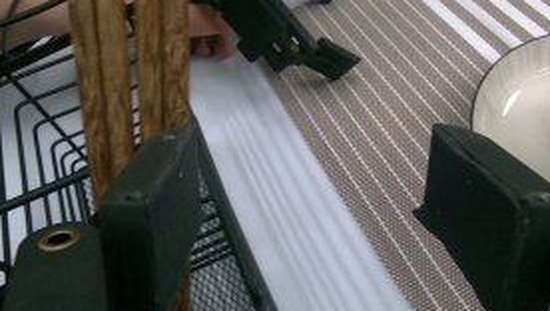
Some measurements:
The chopsticks near (116, 40) or the spot at (293, 274), farther from camera?
The spot at (293, 274)
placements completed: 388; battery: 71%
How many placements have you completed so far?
I have completed 388 placements.
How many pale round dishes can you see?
You can see one pale round dish, partly cut off at the right edge.
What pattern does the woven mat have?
Thin, light stripes on grey-brown
Compute the depth of the spot at (246, 174) in camera coordinates. A rough figure will do.
29 centimetres
How far is the spot at (465, 90) from where the picture was taken? A rough figure will do.
31 centimetres
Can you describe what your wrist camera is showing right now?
Two dark gripper fingers frame a table, with a black wire basket and brown wooden sticks on the left and part of a pale round dish on the right. A striped mat and a white surface lie between them. At the top, a hand is visible near another black gripper-like device.
